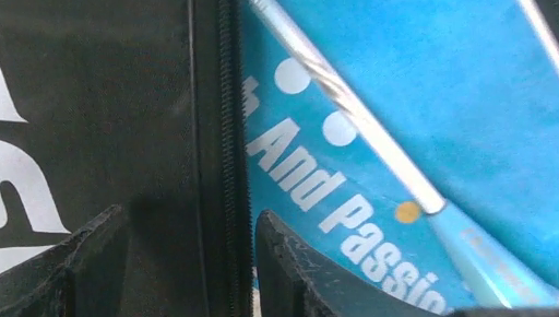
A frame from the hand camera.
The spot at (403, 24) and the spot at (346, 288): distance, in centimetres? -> 10.4 cm.
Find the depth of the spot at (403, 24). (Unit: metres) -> 0.161 m.
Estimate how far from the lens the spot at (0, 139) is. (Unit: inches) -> 5.6 in.
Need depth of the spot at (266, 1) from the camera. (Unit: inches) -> 5.7 in.
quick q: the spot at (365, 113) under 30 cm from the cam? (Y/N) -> Y.
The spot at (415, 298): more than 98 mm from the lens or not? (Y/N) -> Y.
